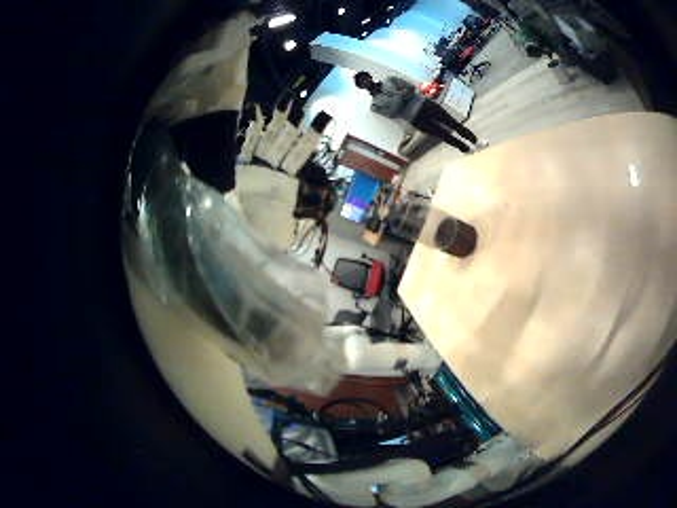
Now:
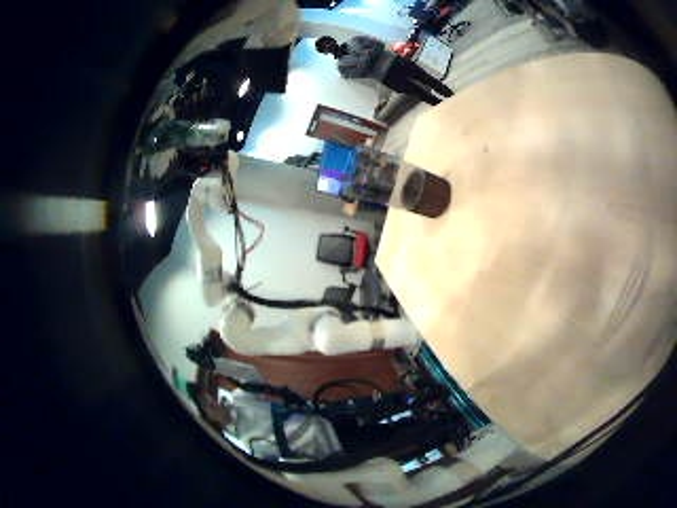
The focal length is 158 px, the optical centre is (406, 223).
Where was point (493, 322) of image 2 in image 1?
[509, 344]
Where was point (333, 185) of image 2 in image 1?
[356, 213]
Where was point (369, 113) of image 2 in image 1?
[393, 147]
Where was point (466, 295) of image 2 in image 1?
[487, 323]
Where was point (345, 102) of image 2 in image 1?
[372, 135]
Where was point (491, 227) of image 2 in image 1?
[510, 269]
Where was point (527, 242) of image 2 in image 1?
[537, 281]
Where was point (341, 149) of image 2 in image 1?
[367, 179]
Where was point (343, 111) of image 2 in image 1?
[370, 142]
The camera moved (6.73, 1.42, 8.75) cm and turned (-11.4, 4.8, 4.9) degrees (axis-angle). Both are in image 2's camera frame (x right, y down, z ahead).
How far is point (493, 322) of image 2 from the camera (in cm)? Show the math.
In image 1: (509, 344)
Lens distortion: too large to triangulate
Estimated depth ≈ 22.9 cm
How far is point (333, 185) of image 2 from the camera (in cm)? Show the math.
In image 1: (356, 213)
Lens distortion: small
Without the rotation = (356, 213) rotated by (11.4, -4.8, -4.9) degrees = (337, 185)
Shift in x = 337 − 333 = 4 px, too small to triangulate
Estimated depth ≈ 196.0 cm
